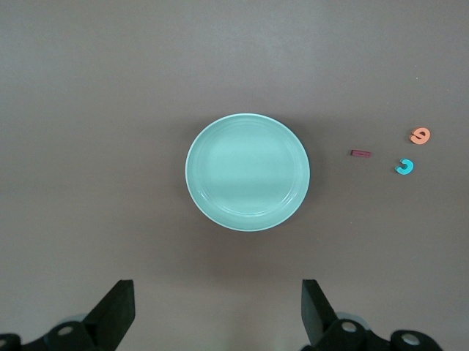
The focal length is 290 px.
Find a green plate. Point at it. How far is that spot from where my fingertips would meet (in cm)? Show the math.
Where the fingertips would meet: pixel (218, 285), depth ≈ 16.4 cm
Green plate: pixel (248, 164), depth ≈ 46.5 cm
Ahead = object depth - fingertip depth = 46.5 - 16.4 = 30.1 cm
Right of the fingertips ≈ 2.9 cm
Down from the fingertips ≈ -8.5 cm
Straight-line distance = √(ahead² + right² + down²) = √(30.1² + 2.9² + (-8.5)²) = 31.4 cm
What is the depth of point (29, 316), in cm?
62.3
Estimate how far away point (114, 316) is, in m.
0.13
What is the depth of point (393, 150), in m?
0.44
